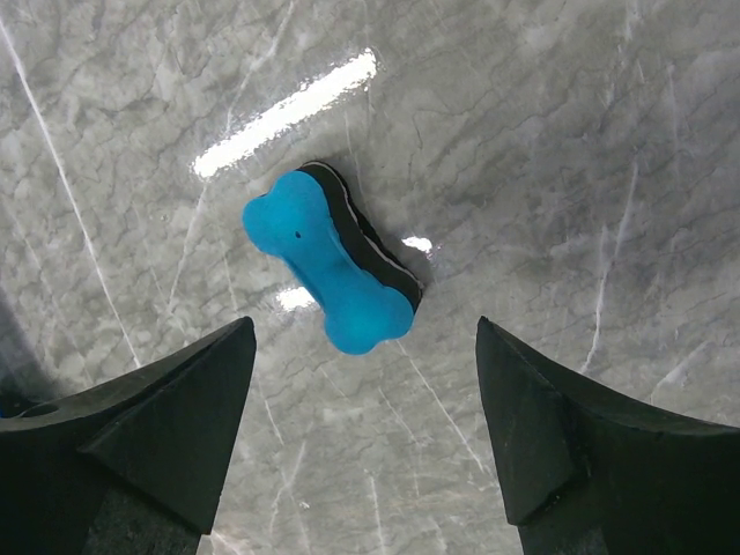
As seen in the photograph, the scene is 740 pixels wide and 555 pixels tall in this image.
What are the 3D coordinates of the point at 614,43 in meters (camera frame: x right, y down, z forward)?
(0.069, -0.068, 0.131)

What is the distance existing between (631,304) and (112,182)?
21.9cm

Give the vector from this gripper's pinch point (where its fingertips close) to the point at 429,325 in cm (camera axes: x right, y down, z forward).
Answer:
(2.6, 0.2, 4.0)

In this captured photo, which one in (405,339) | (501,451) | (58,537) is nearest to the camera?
(58,537)

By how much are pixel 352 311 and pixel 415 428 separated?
0.267ft

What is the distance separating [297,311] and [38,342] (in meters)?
0.177

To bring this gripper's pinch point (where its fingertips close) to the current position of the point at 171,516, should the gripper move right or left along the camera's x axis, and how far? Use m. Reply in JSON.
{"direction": "left", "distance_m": 0.037}

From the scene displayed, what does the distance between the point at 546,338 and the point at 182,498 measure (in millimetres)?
137

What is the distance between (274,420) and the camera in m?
0.240

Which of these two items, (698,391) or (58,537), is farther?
(698,391)

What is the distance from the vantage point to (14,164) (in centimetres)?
21.0

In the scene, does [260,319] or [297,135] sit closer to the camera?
[297,135]

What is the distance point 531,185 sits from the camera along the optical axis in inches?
6.08

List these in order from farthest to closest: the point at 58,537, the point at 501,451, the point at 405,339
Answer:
the point at 405,339
the point at 501,451
the point at 58,537

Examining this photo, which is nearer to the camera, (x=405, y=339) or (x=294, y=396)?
(x=405, y=339)

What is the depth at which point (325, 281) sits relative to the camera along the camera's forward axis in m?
0.166

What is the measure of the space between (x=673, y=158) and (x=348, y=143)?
106 millimetres

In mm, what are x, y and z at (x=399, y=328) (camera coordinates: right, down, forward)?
(7, 20, 166)

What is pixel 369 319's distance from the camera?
167 mm

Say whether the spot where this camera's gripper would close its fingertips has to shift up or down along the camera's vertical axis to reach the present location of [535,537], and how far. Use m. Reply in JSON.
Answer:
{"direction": "down", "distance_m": 0.034}

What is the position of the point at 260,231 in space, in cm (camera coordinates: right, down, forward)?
(-4.3, -1.6, 16.6)

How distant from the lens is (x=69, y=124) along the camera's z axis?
0.192 metres

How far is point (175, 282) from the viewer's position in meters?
0.216

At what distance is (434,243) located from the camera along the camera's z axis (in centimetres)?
17.3

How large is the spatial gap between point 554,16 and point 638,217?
69mm

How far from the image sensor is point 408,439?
8.68 inches

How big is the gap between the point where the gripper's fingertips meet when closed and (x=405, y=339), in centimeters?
5.0
